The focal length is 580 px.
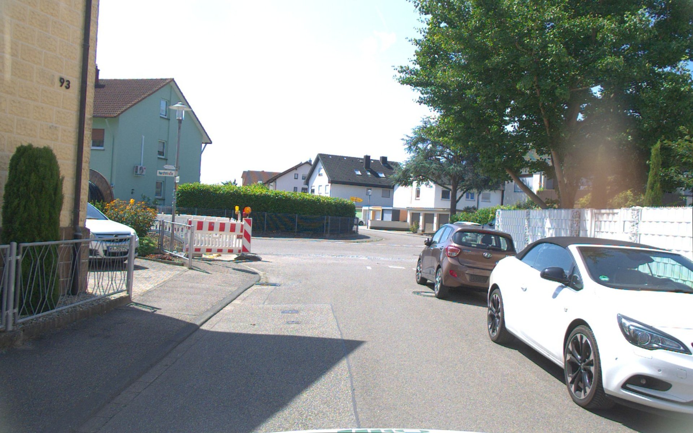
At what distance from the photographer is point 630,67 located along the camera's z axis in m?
13.3

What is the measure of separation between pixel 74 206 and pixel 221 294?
290 centimetres

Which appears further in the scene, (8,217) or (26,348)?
(8,217)

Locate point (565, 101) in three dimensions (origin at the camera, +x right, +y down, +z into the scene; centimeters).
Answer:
(503, -252, 1375)

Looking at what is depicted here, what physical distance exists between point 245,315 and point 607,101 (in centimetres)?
1230

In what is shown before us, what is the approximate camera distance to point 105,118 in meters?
35.7

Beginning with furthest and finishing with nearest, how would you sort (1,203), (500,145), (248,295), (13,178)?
1. (500,145)
2. (248,295)
3. (1,203)
4. (13,178)

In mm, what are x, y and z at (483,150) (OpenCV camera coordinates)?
(3698, -1674, 16445)

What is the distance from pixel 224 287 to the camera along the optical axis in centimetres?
1141

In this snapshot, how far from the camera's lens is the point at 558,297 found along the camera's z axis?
6007 mm

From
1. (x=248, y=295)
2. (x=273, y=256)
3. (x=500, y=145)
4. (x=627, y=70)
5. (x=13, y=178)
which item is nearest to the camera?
(x=13, y=178)

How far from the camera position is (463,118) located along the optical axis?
56.0 ft

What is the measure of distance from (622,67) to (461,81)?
3906 mm

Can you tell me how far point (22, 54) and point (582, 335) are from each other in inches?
297

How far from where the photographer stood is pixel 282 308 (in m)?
9.49

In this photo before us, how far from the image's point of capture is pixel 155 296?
9.52m

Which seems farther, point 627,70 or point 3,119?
point 627,70

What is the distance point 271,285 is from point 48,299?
605 centimetres

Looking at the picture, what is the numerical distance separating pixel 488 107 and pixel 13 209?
1204cm

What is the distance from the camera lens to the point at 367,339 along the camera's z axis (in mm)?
7218

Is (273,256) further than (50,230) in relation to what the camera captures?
Yes

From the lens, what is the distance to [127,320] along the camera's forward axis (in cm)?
748

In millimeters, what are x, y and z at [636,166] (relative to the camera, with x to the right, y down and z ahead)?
(6812, -1072, 13973)
